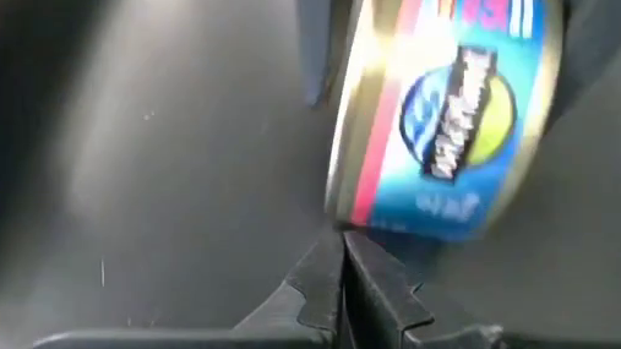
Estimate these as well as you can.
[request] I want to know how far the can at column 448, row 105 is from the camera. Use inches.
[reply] I'd say 3.4 in.
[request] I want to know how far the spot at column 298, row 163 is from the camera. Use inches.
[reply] I'd say 6.5 in.
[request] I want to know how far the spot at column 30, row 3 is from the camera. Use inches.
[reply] I'd say 9.2 in.
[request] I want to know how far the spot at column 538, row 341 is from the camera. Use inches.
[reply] I'd say 1.3 in.
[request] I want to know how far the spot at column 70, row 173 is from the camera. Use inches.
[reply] I'd say 6.9 in.
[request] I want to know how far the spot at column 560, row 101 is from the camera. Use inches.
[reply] I'd say 3.5 in.
